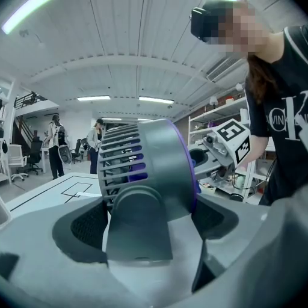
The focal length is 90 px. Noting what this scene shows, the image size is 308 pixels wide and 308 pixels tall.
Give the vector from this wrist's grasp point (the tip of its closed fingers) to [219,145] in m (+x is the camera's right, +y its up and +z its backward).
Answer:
(0.144, 0.069, -0.069)

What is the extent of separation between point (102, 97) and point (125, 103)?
56.41 inches

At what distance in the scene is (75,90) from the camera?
2.21 meters

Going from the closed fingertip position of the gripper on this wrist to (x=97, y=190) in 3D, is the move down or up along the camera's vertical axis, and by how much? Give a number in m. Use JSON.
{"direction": "down", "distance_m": 0.076}

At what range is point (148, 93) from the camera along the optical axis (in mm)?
3007

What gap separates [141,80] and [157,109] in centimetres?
226.5

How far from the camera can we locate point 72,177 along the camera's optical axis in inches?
12.54

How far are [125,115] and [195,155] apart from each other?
5582 millimetres

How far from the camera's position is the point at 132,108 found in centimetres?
433.1

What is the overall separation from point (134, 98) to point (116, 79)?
1.26 meters

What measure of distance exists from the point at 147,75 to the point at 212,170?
9.655ft

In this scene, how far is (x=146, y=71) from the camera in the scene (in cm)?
187.0

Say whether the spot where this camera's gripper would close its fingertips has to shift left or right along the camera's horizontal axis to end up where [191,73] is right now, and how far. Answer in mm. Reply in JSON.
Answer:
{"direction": "right", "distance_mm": 949}

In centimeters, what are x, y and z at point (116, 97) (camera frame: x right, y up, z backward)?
(-150.7, 233.7, -318.0)

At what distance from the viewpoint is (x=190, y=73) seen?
67.44 inches

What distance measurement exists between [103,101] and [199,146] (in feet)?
15.11

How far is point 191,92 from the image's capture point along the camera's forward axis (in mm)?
2735

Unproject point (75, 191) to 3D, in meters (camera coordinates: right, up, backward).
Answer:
(-0.258, -0.124, -0.228)

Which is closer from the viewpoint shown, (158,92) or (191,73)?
(191,73)

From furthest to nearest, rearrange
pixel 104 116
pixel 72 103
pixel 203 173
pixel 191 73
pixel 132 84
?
pixel 104 116
pixel 72 103
pixel 132 84
pixel 191 73
pixel 203 173

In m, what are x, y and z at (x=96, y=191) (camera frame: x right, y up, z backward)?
(-0.190, -0.126, -0.257)

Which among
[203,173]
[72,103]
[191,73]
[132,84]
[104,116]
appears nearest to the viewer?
[203,173]

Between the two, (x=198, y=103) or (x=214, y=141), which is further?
(x=198, y=103)

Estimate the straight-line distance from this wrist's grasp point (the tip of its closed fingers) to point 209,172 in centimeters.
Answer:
13.3

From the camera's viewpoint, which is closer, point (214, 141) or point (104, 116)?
point (214, 141)

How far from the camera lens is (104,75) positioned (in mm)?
1885

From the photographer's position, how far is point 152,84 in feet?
8.18
